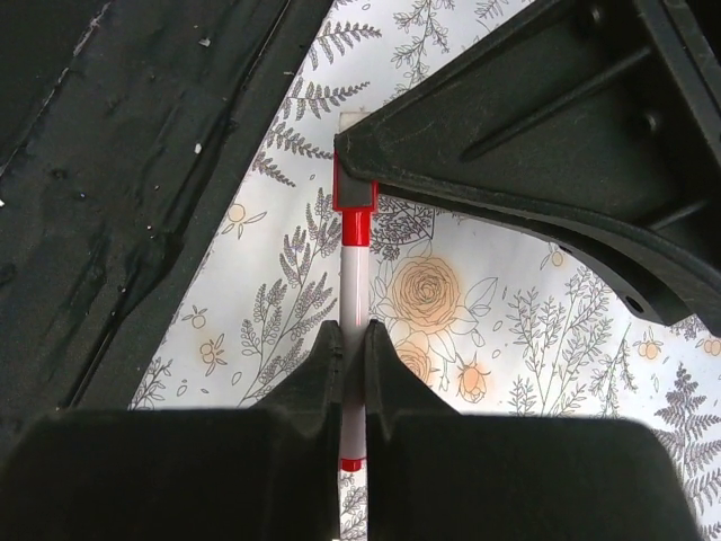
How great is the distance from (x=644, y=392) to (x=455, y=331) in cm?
14.3

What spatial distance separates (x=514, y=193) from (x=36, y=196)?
185mm

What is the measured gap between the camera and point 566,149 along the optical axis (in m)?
0.117

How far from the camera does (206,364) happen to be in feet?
0.646

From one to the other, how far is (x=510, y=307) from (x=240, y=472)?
23.6 centimetres

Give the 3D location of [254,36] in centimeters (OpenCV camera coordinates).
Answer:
(-5.2, -11.6, 21.3)

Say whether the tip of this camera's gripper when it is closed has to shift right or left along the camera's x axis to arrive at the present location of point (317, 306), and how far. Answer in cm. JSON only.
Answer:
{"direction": "left", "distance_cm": 2.0}

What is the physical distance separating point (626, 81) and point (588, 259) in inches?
2.23

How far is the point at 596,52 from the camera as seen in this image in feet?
0.376

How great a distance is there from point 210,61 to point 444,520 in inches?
8.82

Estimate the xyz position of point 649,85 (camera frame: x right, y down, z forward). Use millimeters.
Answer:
(70, -46, 106)

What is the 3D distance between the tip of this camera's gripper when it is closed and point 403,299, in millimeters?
83

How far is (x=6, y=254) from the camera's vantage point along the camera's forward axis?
176 mm

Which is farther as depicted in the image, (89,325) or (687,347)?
(687,347)

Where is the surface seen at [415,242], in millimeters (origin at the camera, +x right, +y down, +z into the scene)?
(28, -17, 232)

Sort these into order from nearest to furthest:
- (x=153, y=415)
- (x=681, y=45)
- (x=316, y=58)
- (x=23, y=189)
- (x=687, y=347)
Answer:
1. (x=153, y=415)
2. (x=681, y=45)
3. (x=23, y=189)
4. (x=316, y=58)
5. (x=687, y=347)

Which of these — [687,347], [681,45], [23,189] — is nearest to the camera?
[681,45]

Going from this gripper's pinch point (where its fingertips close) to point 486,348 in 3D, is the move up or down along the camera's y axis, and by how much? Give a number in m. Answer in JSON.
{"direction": "down", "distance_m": 0.021}

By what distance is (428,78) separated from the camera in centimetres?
12.1

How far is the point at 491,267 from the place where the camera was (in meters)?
0.246

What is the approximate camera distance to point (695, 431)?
0.290 m

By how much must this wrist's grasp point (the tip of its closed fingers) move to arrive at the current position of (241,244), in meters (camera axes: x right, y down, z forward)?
(-0.054, -0.034, 0.055)

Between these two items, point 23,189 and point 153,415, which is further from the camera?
point 23,189

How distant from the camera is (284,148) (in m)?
0.212

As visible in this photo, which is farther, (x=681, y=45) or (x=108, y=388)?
(x=108, y=388)

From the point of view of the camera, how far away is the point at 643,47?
102mm

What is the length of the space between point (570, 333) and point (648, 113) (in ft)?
0.579
